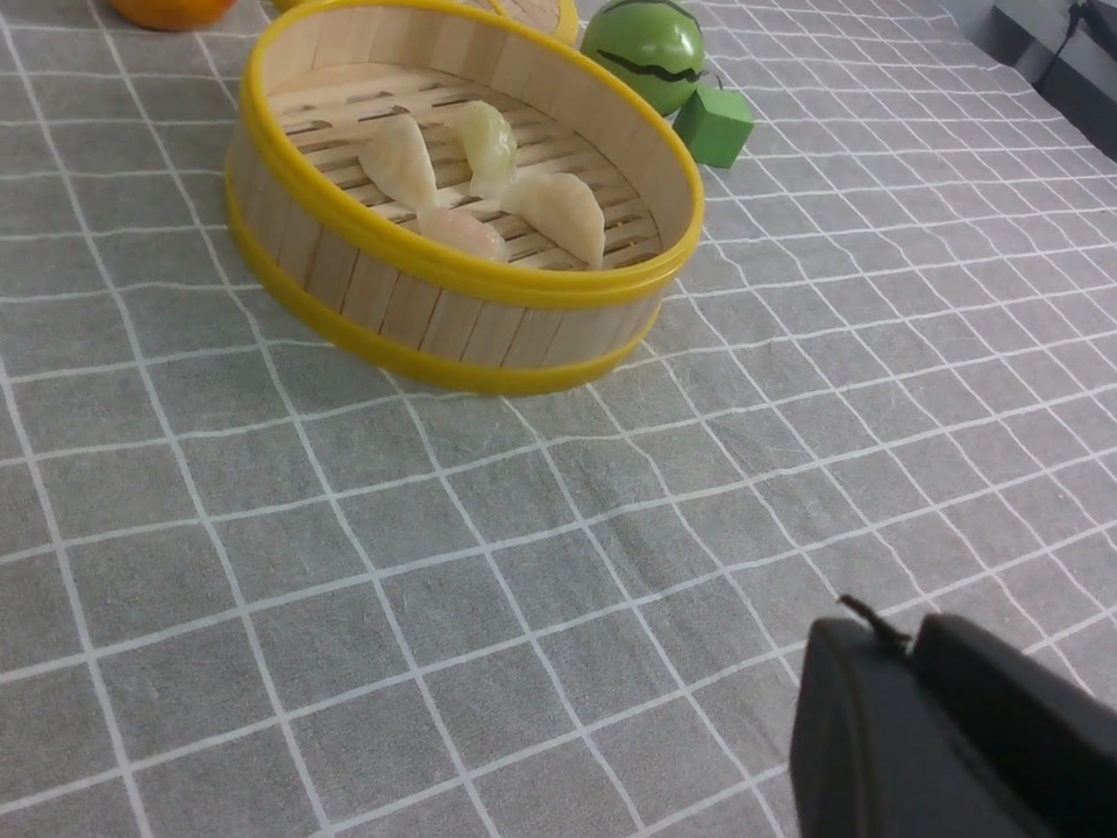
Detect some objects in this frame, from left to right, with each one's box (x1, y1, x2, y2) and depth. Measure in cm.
- round bamboo steamer basket: [226, 0, 703, 395]; 42.6 cm
- dumpling: [358, 113, 439, 212]; 48.8 cm
- dumpling: [417, 207, 508, 263]; 47.1 cm
- dumpling: [453, 100, 517, 199]; 51.2 cm
- dumpling: [500, 172, 605, 270]; 49.8 cm
- green watermelon: [579, 0, 705, 115]; 61.6 cm
- green cube: [674, 86, 754, 169]; 64.9 cm

